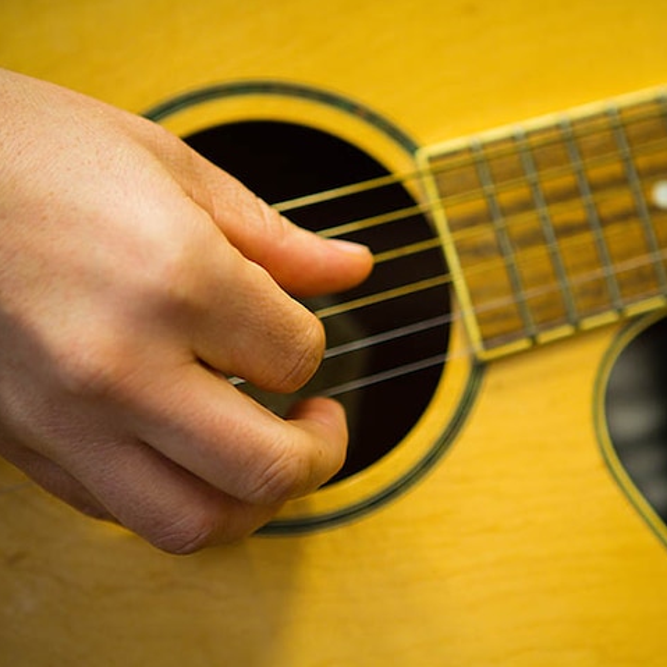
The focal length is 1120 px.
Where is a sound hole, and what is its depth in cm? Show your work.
Location: (365, 333)
Endpoints: (290, 124), (412, 425)
Apparent span = √((412 − 290)² + (425 − 124)²) = 325 px
Actual span ≈ 8.7 cm
Distance from the camera = focal length × actual span ÷ apparent span = 1120 × 8.7 ÷ 325 = 30.0 cm
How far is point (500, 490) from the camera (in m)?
0.288
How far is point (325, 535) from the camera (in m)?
0.282
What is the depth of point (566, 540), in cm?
29.0
